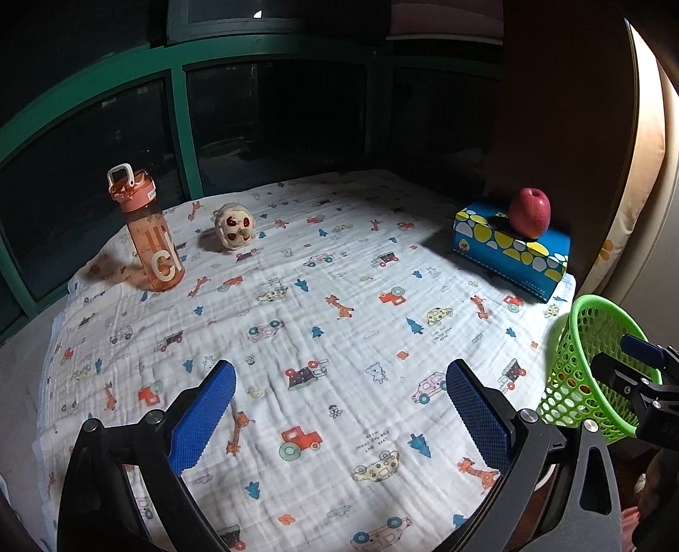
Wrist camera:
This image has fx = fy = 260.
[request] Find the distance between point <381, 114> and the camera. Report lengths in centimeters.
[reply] About 75cm
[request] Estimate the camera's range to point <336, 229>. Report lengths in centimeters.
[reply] About 54cm
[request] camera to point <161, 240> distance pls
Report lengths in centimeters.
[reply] About 36cm
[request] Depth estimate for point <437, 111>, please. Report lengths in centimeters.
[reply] About 62cm
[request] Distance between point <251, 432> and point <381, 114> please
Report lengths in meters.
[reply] About 0.94m
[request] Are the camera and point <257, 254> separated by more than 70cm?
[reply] No
